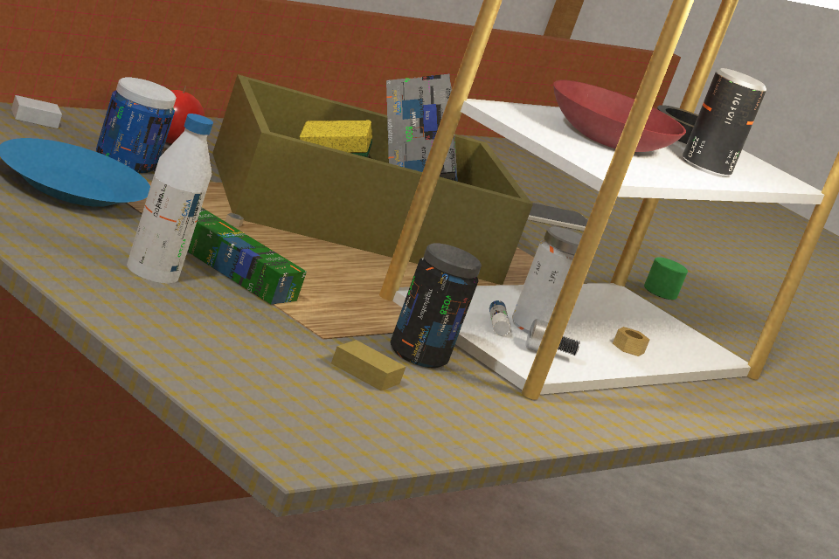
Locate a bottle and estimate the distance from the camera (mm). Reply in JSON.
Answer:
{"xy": [173, 204], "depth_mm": 2086}

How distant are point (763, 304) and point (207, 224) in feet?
3.37

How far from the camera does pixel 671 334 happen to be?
2.53 meters

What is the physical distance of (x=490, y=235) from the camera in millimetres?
2497

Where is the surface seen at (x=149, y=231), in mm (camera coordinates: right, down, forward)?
(-302, -54, 2100)

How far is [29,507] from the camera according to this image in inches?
120.64

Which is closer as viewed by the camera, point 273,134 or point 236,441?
point 236,441

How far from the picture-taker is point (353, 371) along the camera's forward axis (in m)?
2.05

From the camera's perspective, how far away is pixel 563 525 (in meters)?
3.80

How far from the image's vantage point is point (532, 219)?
2.88 meters

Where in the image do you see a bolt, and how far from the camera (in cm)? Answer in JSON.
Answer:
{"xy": [538, 335], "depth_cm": 226.1}

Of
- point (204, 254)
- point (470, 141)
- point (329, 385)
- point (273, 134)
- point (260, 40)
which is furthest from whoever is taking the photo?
point (260, 40)

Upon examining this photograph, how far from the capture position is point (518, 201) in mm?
2486

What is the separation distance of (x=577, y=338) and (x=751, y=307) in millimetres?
557

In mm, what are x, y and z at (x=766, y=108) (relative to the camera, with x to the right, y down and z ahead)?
(884, -435, 4771)

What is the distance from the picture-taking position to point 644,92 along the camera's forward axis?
2.05 metres

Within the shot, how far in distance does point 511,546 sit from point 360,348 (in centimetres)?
162.8

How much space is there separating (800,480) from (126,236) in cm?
265.4

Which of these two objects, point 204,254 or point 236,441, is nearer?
point 236,441
